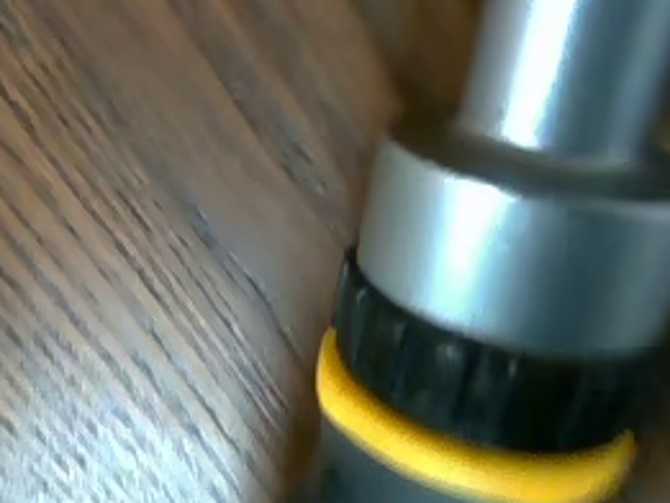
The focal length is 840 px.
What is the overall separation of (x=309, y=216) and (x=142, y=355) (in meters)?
0.023

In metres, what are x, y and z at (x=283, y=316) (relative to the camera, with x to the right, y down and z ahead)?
(-0.005, 0.006, 0.082)

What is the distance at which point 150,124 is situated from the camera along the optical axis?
0.072 m

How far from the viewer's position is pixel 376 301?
0.064m

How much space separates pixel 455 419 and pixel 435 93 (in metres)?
0.027

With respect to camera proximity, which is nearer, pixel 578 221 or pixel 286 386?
pixel 578 221

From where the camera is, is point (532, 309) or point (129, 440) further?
point (129, 440)

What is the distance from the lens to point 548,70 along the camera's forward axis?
60 millimetres

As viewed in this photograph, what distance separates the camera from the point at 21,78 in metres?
0.069

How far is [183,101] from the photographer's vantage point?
7.1 cm

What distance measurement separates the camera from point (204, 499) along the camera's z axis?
93 millimetres

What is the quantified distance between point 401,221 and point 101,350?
0.037m

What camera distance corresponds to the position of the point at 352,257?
7.0 cm

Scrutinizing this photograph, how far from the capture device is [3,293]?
78mm

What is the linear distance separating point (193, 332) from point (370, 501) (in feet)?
0.086

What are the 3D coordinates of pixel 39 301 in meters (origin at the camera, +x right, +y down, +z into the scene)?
(-0.029, 0.005, 0.079)

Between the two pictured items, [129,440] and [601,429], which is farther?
[129,440]

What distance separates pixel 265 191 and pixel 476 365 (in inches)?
1.01

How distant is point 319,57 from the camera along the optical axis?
7.0 cm

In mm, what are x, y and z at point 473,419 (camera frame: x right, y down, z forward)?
(10, 12, 62)
